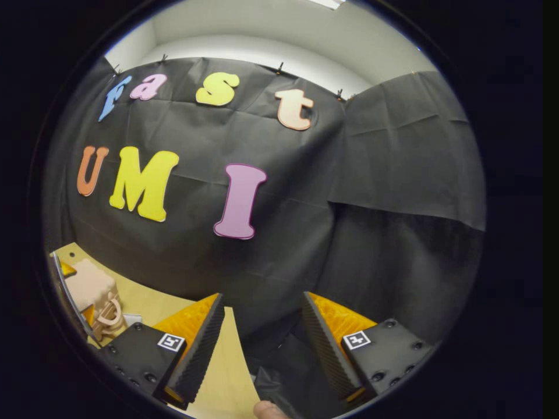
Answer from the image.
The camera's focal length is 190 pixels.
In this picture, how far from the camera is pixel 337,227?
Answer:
roughly 84.1cm
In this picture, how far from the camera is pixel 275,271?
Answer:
roughly 77.0cm
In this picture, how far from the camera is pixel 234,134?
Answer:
roughly 70.7cm
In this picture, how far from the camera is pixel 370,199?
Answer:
roughly 68.0cm
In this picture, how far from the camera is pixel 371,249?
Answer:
roughly 65.9cm
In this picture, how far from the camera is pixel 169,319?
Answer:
roughly 8.0cm
